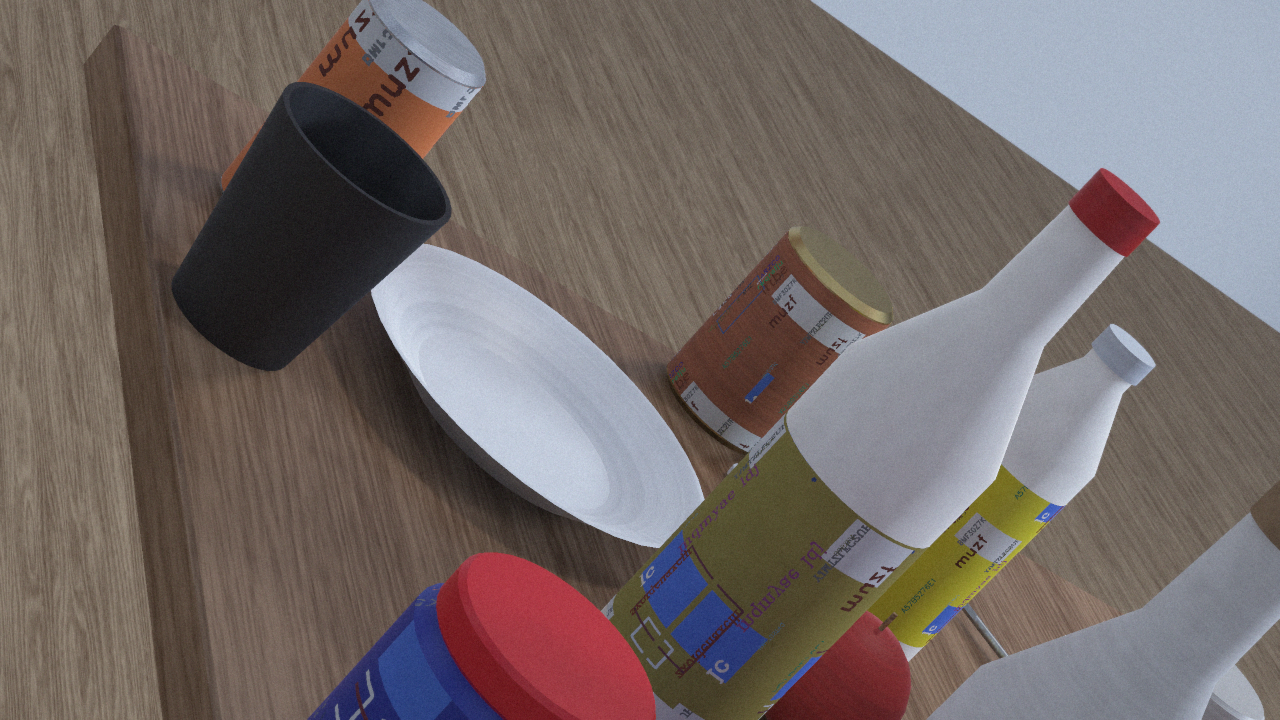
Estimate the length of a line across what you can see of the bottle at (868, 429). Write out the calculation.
Real size ≈ 7.4 cm
Edges: (817, 379), (957, 516)
Size in pixels = √((957 - 817)² + (516 - 379)²) = 196 px
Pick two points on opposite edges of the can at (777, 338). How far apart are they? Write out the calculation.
Real size ≈ 12.5 cm
Edges: (695, 421), (857, 259)
Size in pixels = √((857 - 695)² + (421 - 259)²) = 229 px
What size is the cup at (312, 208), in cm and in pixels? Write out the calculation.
Real size ≈ 12.1 cm
Edges: (194, 327), (391, 129)
Size in pixels = √((391 - 194)² + (327 - 129)²) = 279 px
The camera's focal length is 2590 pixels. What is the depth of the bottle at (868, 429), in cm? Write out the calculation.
Distance = focal length · real size / size in pixels = 2590 · 7.4 / 196 = 97.8 cm
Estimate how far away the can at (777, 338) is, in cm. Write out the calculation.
Distance = focal length · real size / size in pixels = 2590 · 12.5 / 229 = 141.4 cm
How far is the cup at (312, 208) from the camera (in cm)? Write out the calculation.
Distance = focal length · real size / size in pixels = 2590 · 12.1 / 279 = 112.3 cm
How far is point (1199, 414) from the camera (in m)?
5.668
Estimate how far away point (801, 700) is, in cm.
112.7
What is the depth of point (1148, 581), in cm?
440.1
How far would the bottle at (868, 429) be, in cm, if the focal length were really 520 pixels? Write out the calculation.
Distance = focal length · real size / size in pixels = 520 · 7.4 / 196 = 19.6 cm
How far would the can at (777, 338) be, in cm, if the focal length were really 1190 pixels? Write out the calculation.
Distance = focal length · real size / size in pixels = 1190 · 12.5 / 229 = 65.0 cm
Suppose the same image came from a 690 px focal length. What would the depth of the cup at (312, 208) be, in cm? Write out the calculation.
Distance = focal length · real size / size in pixels = 690 · 12.1 / 279 = 29.9 cm
